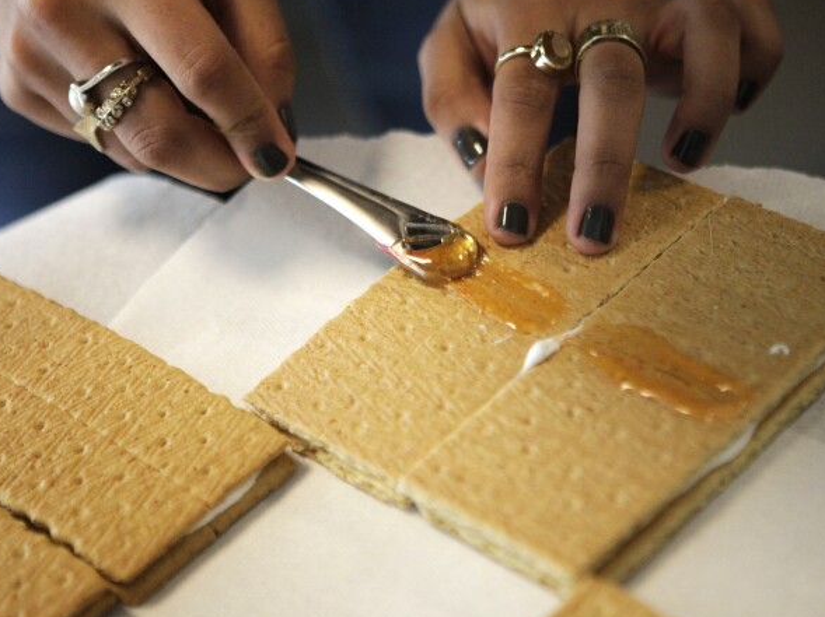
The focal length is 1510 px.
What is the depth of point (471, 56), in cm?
42.9
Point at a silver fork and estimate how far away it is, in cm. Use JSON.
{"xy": [332, 189], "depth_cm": 40.0}
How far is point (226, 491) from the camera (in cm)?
34.0
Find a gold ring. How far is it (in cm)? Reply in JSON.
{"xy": [542, 53], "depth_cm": 39.9}
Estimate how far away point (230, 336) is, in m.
0.394
